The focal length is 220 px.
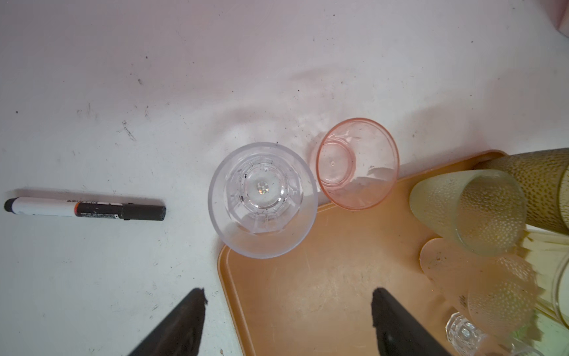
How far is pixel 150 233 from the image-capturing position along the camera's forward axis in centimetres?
24.8

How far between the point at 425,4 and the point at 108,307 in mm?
489

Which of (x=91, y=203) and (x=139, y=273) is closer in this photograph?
(x=91, y=203)

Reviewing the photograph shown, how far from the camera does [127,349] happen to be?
0.255 m

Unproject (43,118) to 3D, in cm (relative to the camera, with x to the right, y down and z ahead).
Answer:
(-24.7, -5.7, 23.0)

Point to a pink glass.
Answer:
(356, 163)

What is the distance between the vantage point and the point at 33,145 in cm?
23.1

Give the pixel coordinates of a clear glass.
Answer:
(262,199)

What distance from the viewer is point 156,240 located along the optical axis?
0.817 ft

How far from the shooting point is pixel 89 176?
0.238 meters

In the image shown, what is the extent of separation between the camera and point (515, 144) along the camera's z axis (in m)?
0.282

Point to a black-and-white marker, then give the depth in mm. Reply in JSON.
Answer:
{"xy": [84, 209], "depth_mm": 226}

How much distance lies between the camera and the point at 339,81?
255 mm

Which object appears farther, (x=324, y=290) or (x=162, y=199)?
(x=324, y=290)

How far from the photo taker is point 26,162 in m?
0.232

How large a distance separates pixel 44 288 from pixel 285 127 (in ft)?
1.009

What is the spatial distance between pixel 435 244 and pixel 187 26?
1.192 ft

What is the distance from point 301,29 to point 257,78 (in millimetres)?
72

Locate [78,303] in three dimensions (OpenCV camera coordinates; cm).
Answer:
(-22.6, 12.8, 24.7)

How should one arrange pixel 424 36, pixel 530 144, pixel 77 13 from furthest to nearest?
1. pixel 530 144
2. pixel 424 36
3. pixel 77 13
